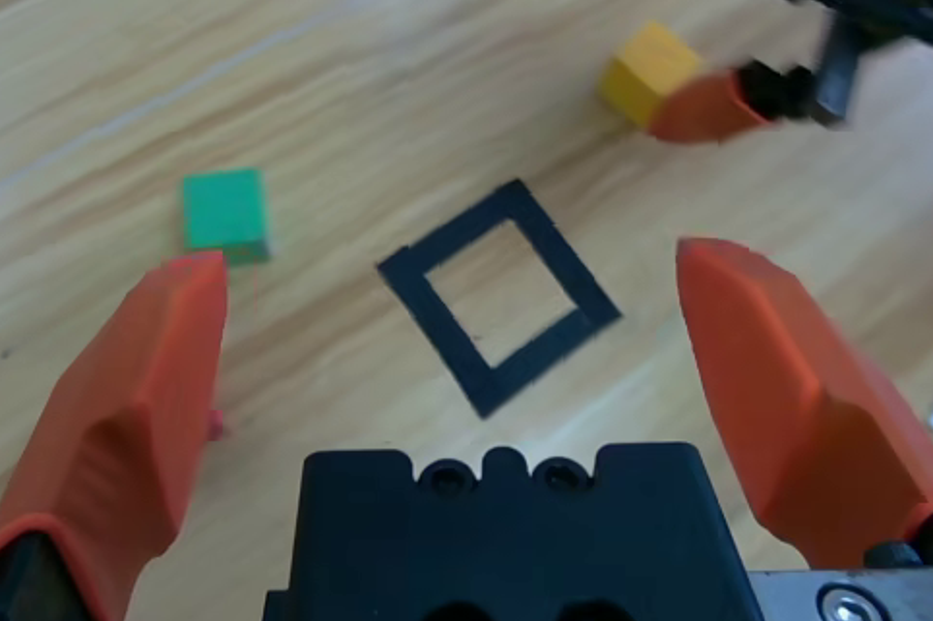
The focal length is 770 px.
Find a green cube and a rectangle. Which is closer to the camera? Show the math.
Green cube: at (225, 211), depth ≈ 38.7 cm
Rectangle: at (498, 295), depth ≈ 42.9 cm
Depths: 38.7 < 42.9
Answer: green cube
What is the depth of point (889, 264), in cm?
45.8
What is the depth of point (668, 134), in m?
0.442
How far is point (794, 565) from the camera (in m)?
0.395
